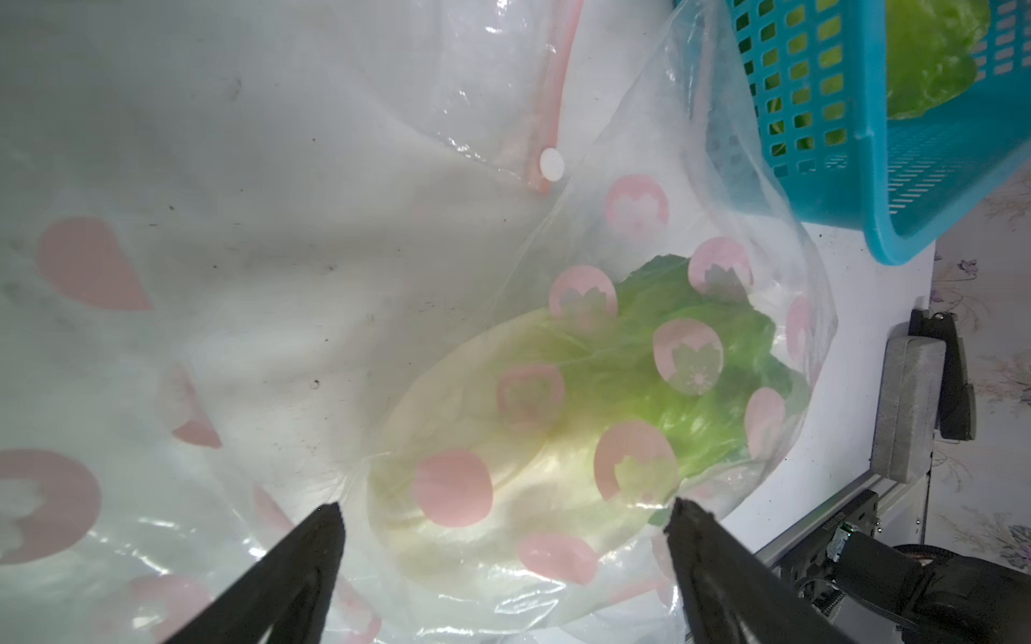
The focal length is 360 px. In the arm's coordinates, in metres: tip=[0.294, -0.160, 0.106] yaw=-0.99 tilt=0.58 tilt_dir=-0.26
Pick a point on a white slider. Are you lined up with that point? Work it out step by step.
White slider: pixel (552, 165)
Going straight down, the gripper lands at: (485, 488)
Gap right in the picture ≈ 0.068 m
Gap up in the picture ≈ 0.116 m
Picture right, in the arm's axes = (cos(yaw), sin(yaw)) = (cos(-0.99), sin(-0.99)) = (0.549, -0.836)
Picture up, in the arm's axes = (-sin(yaw), cos(yaw)) = (0.836, 0.549)
Move = gap right × picture right + gap up × picture up = 0.068 × (0.549, -0.836) + 0.116 × (0.836, 0.549) = (0.134, 0.007) m
New position = tip + move = (0.294, -0.160) + (0.134, 0.007) = (0.428, -0.153) m
Length of the move = √(0.134² + 0.007²) = 0.134 m
Lined up (within 0.02 m)? 0.134 ≥ 0.02, so no
